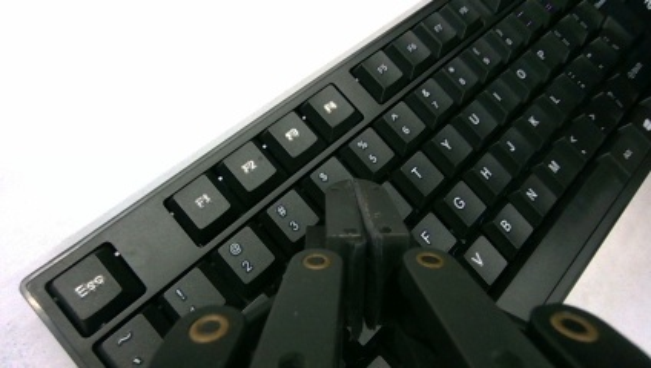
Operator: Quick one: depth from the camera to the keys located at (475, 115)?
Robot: 13.7 centimeters
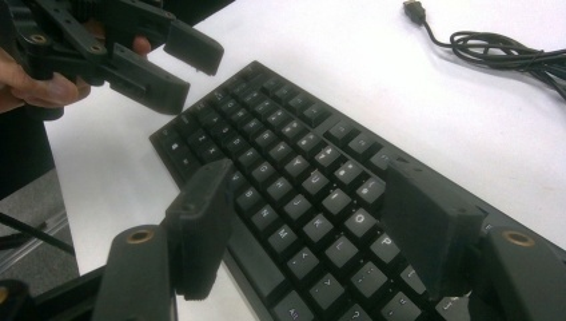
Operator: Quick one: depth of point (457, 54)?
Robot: 24.4 centimeters
